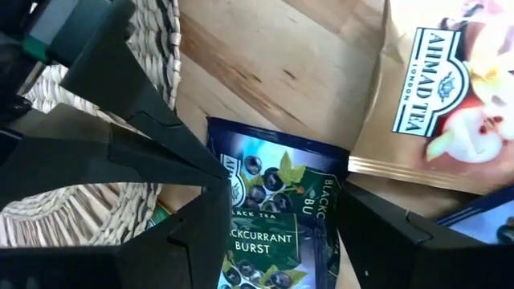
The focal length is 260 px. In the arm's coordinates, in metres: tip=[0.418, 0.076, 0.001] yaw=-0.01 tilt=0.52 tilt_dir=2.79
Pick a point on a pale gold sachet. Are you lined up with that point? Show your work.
Pale gold sachet: at (446, 95)
Going straight down, the gripper lands at: (288, 189)
Error right in the image ~ 0.051 m
Error up in the image ~ 0.039 m
Image right, in the arm's axes = (cos(yaw), sin(yaw)) = (cos(-0.01), sin(-0.01)) = (1.000, -0.010)
Image up, in the arm's axes = (-sin(yaw), cos(yaw)) = (0.010, 1.000)
Move = error right * image right + error up * image up = 0.051 * (1.000, -0.010) + 0.039 * (0.010, 1.000) = (0.051, 0.038) m
Target = tip + move = (0.418, 0.076) + (0.051, 0.038) = (0.469, 0.114) m
Length of the move = sqrt(0.051**2 + 0.038**2) = 0.064 m
Lined up (within 0.02 m)? 0.064 >= 0.02, so no
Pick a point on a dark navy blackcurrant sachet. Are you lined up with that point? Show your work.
Dark navy blackcurrant sachet: at (276, 217)
Going straight down, the gripper lands at: (288, 189)
Error right in the image ~ -0.004 m
Error up in the image ~ -0.012 m
Image right, in the arm's axes = (cos(yaw), sin(yaw)) = (cos(-0.01), sin(-0.01)) = (1.000, -0.010)
Image up, in the arm's axes = (-sin(yaw), cos(yaw)) = (0.010, 1.000)
Move = error right * image right + error up * image up = -0.004 * (1.000, -0.010) + (-0.012) * (0.010, 1.000) = (-0.004, -0.012) m
Target = tip + move = (0.418, 0.076) + (-0.004, -0.012) = (0.414, 0.064) m
Length of the move = sqrt((-0.004)**2 + (-0.012)**2) = 0.013 m
Lined up (within 0.02 m)? 0.013 < 0.02, so yes
